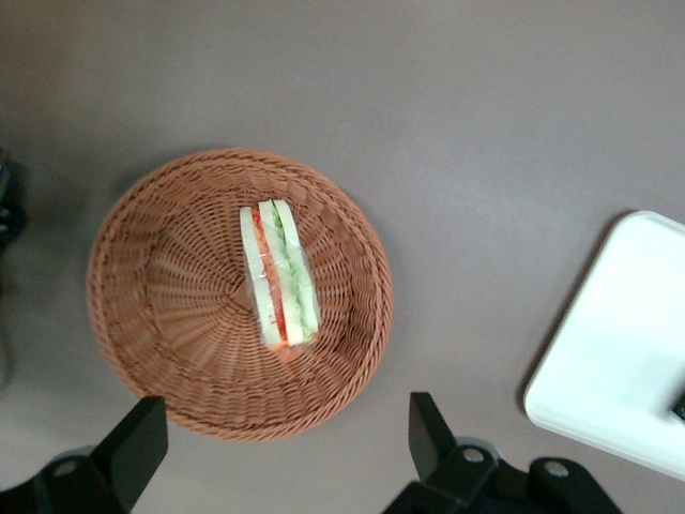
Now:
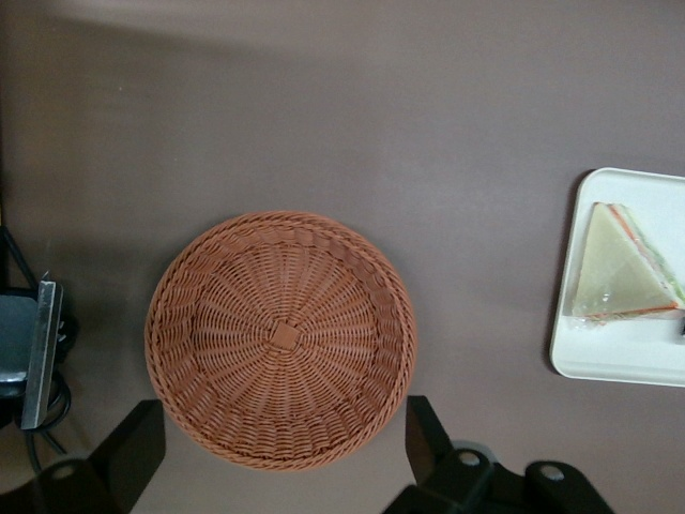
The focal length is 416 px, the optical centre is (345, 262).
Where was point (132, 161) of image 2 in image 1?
[127, 50]
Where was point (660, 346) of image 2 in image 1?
[642, 416]
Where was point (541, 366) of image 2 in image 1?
[510, 403]
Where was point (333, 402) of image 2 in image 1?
[281, 378]
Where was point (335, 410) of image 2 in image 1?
[280, 388]
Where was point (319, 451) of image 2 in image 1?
[250, 426]
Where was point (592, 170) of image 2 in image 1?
[635, 211]
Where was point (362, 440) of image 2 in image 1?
[299, 428]
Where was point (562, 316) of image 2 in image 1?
[551, 357]
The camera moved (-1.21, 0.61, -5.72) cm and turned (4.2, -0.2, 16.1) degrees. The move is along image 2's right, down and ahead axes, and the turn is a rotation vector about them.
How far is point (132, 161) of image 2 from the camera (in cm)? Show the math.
Same point in image 1: (127, 50)
Lens distortion: small
With the camera's turn undone = (127, 50) rotated by (-4.2, 0.2, -16.1) degrees = (90, 153)
Shift in x = 90 − 132 = -42 px
Pixels from centre = 90 − 345 = -255 px
Depth = (focal length × move right − pixels from centre × move ahead) ÷ shift = (416 × (-1.21) − (-255) × (-5.72)) ÷ (-42) = (-503.36 − 1458.6) ÷ (-42) = -1961.96 ÷ (-42) = 46.7 cm
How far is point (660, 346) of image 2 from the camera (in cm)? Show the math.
Same point in image 1: (642, 416)
Lens distortion: small
With the camera's turn undone = (642, 416) rotated by (-4.2, 0.2, -16.1) degrees = (687, 360)
Shift in x = 687 − 660 = 27 px
Pixels from centre = 687 − 345 = 342 px
Depth = (focal length × move right − pixels from centre × move ahead) ÷ shift = (416 × (-1.21) − 342 × (-5.72)) ÷ 27 = (-503.36 − (-1956.24)) ÷ 27 = 1452.88 ÷ 27 = 53.8 cm
